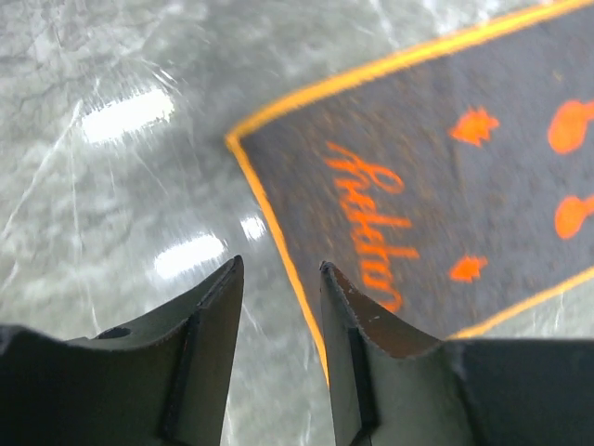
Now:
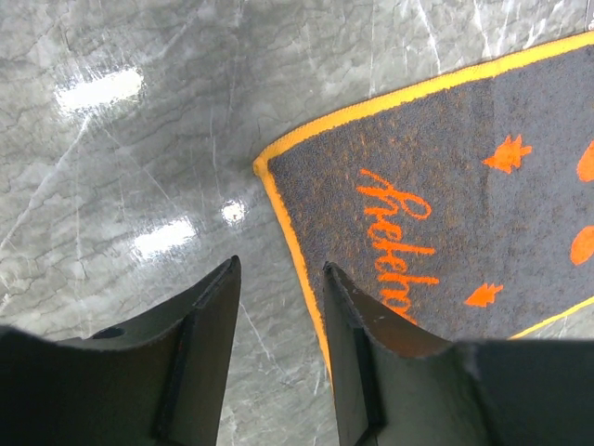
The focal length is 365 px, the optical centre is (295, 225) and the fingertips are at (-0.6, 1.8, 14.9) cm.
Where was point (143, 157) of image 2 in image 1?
[129, 138]
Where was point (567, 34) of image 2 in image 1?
[520, 11]
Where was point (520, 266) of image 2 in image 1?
[502, 239]
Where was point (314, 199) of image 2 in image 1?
[286, 174]
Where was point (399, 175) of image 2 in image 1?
[367, 149]
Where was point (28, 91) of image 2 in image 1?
[28, 83]
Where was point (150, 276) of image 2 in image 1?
[141, 248]
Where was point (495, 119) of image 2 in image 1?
[456, 93]
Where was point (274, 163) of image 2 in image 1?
[245, 140]
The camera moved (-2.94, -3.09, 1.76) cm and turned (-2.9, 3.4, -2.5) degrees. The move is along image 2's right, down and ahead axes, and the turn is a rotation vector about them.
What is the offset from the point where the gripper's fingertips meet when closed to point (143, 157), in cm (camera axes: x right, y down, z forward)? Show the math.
In image 1: (129, 138)
Lens distortion: small
Corrected for the turn = (129, 138) rotated by (2.9, -3.4, 2.5) degrees = (104, 107)
Shift in y = 107 − 157 = -50 px
Pixels from centre = 107 − 225 = -118 px
Depth = (focal length × move down − pixels from centre × move ahead) / shift = (365 × (-3.09) − (-118) × 1.76) / (-50) = (-1127.85 − (-207.68)) / (-50) = -920.17 / (-50) = 18.4 cm
Right of the camera = (x − centre x) × depth / focal length = (143 − 295) × 18.4 / 365 = -7.7 cm
Down from the camera = (y − centre y) × depth / focal length = (157 − 225) × 18.4 / 365 = -3.4 cm
Offset = (right, down, depth) − fingertips = (-7.7, -3.4, 18.4) − (-0.6, 1.8, 14.9) = (-7.1, -5.2, 3.5) cm
Is that point where the fingertips would close? no
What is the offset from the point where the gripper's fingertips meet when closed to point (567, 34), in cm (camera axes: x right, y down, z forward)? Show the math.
In image 1: (520, 11)
Lens distortion: small
Corrected for the turn = (520, 11) rotated by (2.9, -3.4, 2.5) degrees = (507, 3)
Shift in x = 507 − 567 = -60 px
Pixels from centre = 507 − 295 = 212 px
Depth = (focal length × move right − pixels from centre × move ahead) / shift = (365 × (-2.94) − 212 × 1.76) / (-60) = (-1073.1 − 373.12) / (-60) = -1446.22 / (-60) = 24.1 cm
Right of the camera ≈ 18.2 cm
Down from the camera ≈ -12.8 cm
Offset = (right, down, depth) − fingertips = (18.2, -12.8, 24.1) − (-0.6, 1.8, 14.9) = (18.8, -14.6, 9.2) cm
Is that point where the fingertips would close? no
